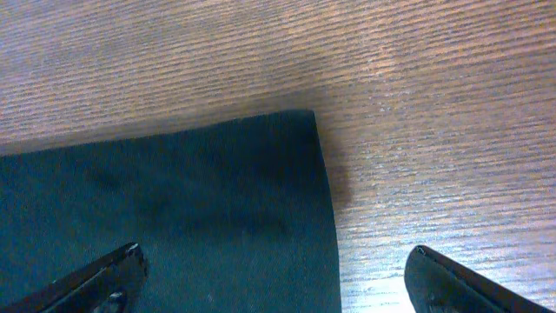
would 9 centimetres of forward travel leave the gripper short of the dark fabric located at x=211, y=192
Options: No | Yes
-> No
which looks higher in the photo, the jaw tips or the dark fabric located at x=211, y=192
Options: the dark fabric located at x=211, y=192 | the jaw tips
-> the dark fabric located at x=211, y=192
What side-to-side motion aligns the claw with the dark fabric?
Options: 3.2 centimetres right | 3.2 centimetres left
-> 3.2 centimetres left
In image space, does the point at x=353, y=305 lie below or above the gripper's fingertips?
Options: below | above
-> below
